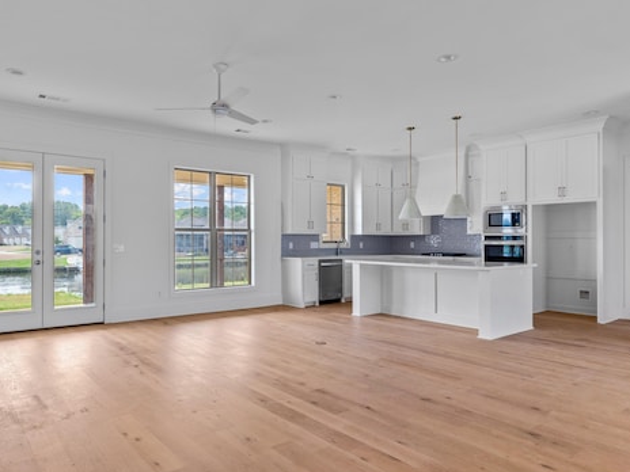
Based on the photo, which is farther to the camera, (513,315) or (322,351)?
(513,315)

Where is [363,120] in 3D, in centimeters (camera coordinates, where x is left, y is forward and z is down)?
(-65, 663, -160)

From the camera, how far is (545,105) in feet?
19.5

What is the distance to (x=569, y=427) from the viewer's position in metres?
3.04

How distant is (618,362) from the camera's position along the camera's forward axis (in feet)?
15.2

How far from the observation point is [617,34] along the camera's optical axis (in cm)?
394

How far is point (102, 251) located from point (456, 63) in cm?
484

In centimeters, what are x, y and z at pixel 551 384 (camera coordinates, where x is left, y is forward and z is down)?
(-186, 392, 118)

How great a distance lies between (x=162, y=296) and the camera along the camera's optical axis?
6816 millimetres

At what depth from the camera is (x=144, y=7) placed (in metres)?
3.30

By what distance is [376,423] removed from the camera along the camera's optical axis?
3.04m

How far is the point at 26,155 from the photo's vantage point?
5618mm

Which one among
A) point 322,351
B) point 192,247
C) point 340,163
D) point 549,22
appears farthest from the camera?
point 340,163

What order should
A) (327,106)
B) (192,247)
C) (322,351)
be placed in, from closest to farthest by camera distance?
(322,351) → (327,106) → (192,247)

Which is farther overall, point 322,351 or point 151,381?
point 322,351

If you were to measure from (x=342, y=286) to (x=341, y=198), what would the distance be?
1.77 m

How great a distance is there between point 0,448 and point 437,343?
4.14 metres

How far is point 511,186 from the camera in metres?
7.64

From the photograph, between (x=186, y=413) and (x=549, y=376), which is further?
(x=549, y=376)

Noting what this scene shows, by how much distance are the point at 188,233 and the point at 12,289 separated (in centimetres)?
246

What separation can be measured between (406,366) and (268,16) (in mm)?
3148

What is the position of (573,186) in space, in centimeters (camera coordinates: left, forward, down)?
(-359, 693, -69)

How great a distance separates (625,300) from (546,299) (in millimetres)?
1162
